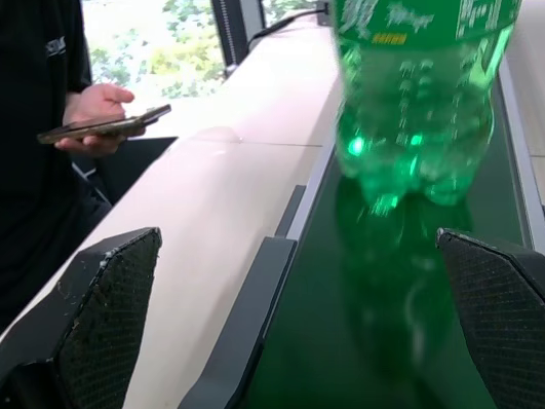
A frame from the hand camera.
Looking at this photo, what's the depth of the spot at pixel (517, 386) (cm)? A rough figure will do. The spot at pixel (517, 386) sits about 7 centimetres away.
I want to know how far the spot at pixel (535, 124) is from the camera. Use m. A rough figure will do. That's 0.32 metres.
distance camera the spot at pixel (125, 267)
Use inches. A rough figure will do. Looks like 3 inches.
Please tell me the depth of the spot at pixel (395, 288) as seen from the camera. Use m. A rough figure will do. Roughly 0.14 metres.
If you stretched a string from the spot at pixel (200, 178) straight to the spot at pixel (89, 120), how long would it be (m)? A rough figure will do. Estimated: 0.28 metres.
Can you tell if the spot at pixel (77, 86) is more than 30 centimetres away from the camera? Yes.
